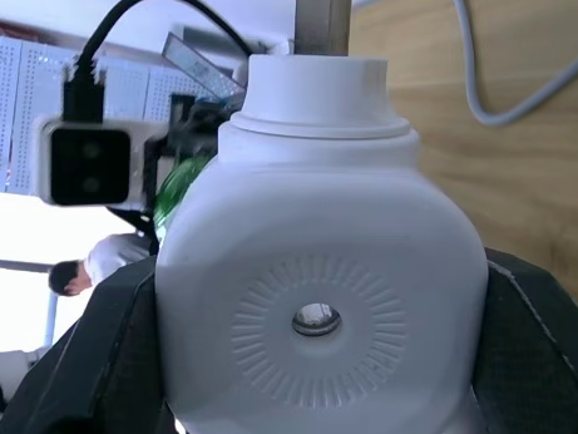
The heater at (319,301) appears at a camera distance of 3.3 inches.
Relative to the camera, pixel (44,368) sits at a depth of 2.5 inches.
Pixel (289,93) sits 3.1 inches from the camera.
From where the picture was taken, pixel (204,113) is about 9.5 inches away.
